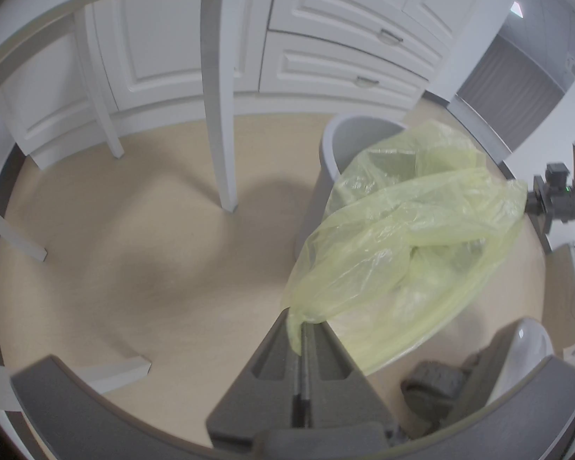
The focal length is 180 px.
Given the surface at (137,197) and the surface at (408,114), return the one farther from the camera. surface at (408,114)
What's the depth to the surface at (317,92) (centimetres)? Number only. 50.9
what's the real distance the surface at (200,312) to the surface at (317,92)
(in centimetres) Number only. 68.5
